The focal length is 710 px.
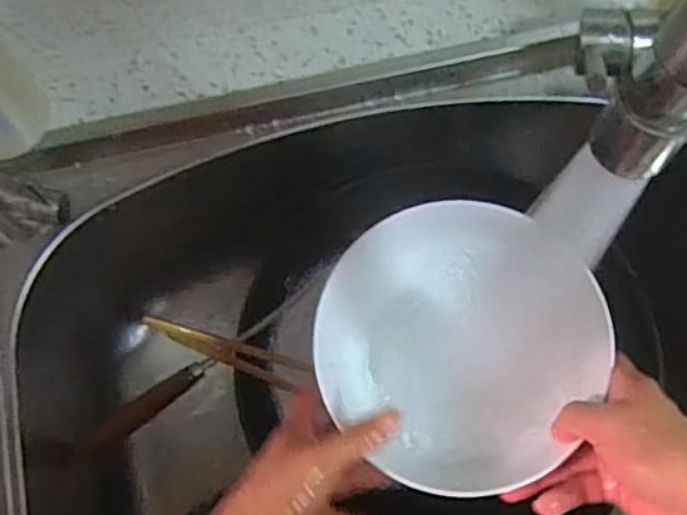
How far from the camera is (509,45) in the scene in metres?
0.513

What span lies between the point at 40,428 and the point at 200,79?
11.19 inches

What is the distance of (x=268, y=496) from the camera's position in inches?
14.96

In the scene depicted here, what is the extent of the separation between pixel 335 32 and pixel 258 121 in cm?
8.7

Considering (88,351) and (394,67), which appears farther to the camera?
(88,351)

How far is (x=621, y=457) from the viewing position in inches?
14.59

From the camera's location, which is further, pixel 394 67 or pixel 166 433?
pixel 166 433

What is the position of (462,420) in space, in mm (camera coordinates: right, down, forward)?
(78, 107, 470)

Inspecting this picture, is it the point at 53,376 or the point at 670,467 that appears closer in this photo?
the point at 670,467

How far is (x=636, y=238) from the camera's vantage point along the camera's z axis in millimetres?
549

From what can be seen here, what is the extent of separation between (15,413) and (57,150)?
0.590 ft

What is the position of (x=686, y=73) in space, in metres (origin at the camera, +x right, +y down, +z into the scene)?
(0.092, -0.049, 0.191)

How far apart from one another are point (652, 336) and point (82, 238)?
46.0 centimetres

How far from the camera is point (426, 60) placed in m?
0.513

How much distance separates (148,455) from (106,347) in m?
0.098

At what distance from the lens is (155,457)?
608 mm

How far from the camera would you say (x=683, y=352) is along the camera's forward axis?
52.9cm

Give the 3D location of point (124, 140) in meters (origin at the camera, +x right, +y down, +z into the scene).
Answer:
(-0.154, -0.083, 0.503)

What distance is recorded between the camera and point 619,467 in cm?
37.2

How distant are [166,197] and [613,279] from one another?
1.280 feet

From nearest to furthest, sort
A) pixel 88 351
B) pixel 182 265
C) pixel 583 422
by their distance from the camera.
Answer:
pixel 583 422
pixel 88 351
pixel 182 265

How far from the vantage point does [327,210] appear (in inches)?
24.25

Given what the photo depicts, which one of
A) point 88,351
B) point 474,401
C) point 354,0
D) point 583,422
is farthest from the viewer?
point 88,351
